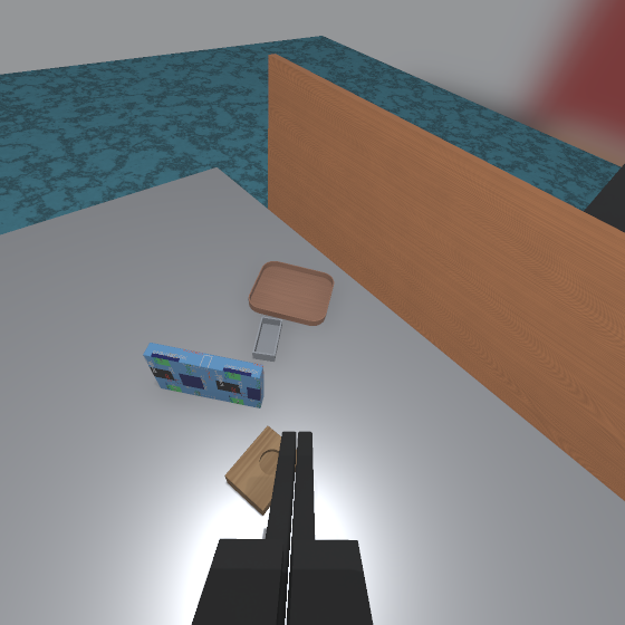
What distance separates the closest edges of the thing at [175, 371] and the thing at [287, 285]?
14.3 cm

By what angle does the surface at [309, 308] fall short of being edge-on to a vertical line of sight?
90 deg

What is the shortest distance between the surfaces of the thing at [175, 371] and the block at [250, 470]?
3.9 cm

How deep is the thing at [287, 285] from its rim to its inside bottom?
1.2 cm

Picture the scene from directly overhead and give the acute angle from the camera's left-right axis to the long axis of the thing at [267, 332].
84 deg

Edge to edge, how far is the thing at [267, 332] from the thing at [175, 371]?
5.7 cm

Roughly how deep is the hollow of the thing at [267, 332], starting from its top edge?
1.6 cm

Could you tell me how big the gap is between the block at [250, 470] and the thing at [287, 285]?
19.4 cm

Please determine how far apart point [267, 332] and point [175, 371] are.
16.7 cm

